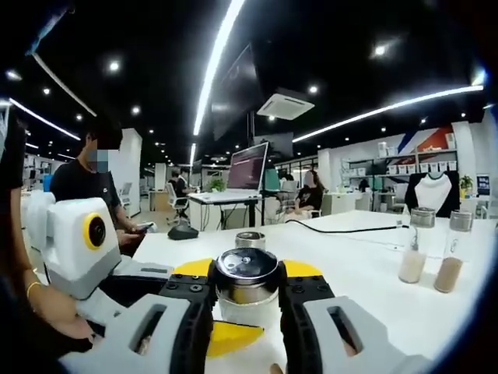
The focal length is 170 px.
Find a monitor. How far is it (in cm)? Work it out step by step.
Location: (247, 161)
Opposite edges: (244, 189), (250, 147)
Apparent span = √((250 − 244)² + (189 − 147)²) = 42 px
Actual span ≈ 23.0 cm
Distance from the camera = focal length × actual span / apparent span = 170 × 23.0 / 42 = 93.1 cm
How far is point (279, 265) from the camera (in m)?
0.105
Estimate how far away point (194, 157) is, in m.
5.484
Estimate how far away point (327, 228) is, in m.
0.577
